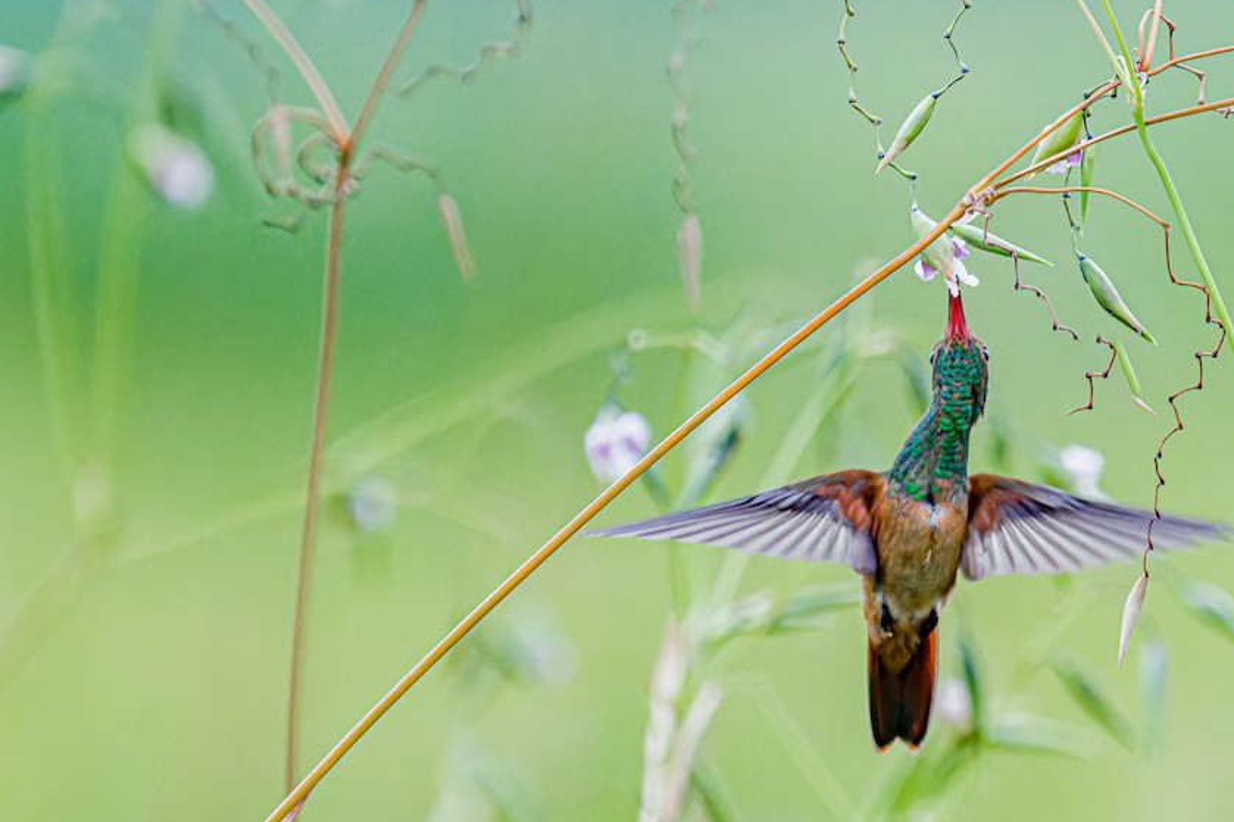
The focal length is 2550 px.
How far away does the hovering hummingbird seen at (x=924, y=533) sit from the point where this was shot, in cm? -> 51.3 cm or so.
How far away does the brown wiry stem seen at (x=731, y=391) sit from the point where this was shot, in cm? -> I'd estimate 41.0 cm.
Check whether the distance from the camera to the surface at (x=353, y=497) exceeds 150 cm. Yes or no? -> no
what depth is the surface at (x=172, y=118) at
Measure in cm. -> I'd estimate 61.4 cm.
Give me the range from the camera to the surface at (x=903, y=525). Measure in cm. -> 51.4 cm or so.
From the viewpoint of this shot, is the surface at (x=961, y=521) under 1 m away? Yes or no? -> yes
